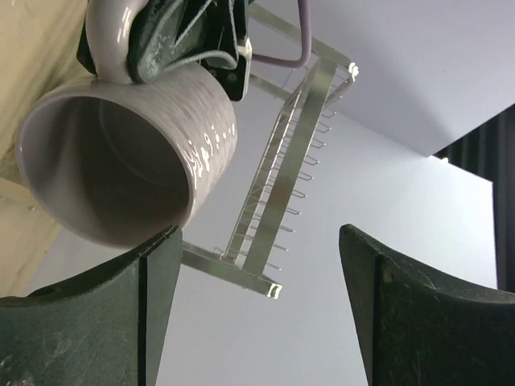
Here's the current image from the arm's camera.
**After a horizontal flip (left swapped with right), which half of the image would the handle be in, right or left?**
right

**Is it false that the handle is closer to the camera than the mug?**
no

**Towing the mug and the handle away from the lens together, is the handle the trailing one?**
yes

